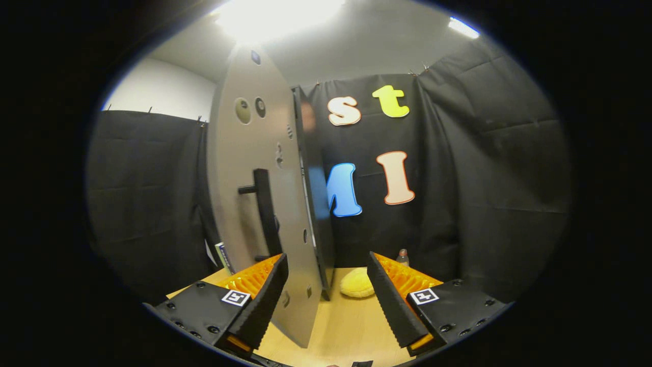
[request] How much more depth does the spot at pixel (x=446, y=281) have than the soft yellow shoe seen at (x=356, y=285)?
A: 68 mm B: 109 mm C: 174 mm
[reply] B: 109 mm
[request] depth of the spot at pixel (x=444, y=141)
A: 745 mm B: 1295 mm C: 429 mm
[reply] A: 745 mm
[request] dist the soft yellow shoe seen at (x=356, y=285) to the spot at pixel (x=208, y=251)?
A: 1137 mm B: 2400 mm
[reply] A: 1137 mm
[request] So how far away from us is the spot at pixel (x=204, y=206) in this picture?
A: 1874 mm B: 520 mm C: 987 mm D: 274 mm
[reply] C: 987 mm
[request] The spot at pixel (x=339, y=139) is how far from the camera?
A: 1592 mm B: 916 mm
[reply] B: 916 mm
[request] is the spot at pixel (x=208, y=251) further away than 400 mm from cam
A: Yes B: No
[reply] A: Yes
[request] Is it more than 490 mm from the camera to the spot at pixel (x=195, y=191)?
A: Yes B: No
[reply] A: Yes
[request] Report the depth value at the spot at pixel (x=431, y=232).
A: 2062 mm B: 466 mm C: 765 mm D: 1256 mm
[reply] C: 765 mm
